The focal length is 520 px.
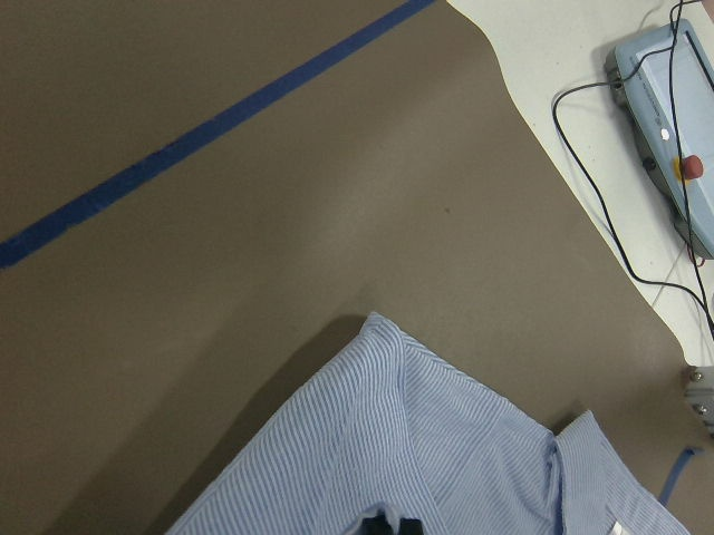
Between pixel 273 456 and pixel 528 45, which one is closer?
pixel 273 456

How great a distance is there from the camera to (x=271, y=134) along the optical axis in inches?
11.24

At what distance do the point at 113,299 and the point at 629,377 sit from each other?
36.5 centimetres

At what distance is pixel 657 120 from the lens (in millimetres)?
636

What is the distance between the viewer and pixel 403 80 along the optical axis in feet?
1.122

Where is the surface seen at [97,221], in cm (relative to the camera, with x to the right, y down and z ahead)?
(-11.7, -2.2, 23.3)

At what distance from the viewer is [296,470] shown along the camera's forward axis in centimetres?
23.7

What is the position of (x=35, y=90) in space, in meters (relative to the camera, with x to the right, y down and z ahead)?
(-0.144, -0.080, 0.231)

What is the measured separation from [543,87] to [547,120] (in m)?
0.042

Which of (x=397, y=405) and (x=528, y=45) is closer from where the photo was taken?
(x=397, y=405)

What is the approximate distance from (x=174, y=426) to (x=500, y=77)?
32.9 centimetres

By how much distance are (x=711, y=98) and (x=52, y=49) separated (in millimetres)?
816

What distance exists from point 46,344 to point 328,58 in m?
0.219

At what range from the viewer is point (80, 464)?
0.693 ft

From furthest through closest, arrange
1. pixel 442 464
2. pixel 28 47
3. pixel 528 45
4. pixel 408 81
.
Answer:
pixel 528 45
pixel 408 81
pixel 442 464
pixel 28 47

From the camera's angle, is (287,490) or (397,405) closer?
(287,490)

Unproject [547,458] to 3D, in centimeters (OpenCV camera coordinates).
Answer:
(12.3, 12.3, 33.7)

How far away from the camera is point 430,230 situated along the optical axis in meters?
0.329

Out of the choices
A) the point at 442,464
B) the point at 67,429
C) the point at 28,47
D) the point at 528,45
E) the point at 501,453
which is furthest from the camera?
the point at 528,45

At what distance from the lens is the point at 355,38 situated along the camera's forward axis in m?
0.329

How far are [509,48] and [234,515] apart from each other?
0.546m

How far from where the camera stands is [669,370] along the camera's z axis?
0.423 metres

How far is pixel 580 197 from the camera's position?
586 millimetres
